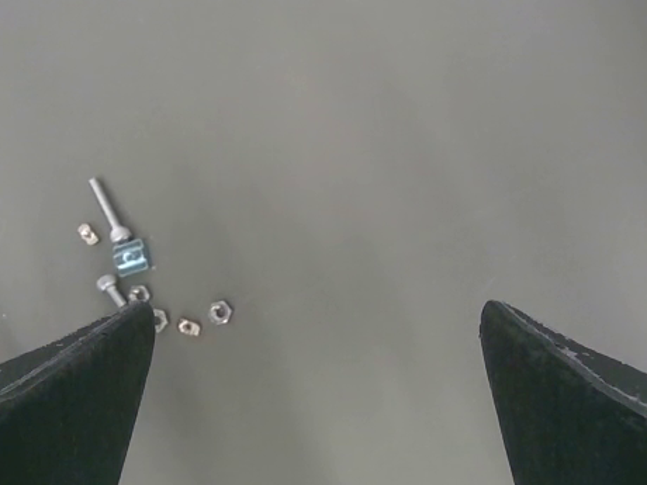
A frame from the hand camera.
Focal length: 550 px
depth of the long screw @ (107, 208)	355 mm.
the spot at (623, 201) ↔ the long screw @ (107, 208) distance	311 mm.
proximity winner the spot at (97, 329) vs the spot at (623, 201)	The spot at (97, 329).
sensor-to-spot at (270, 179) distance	341 mm.
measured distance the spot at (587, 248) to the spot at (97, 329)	272 mm.
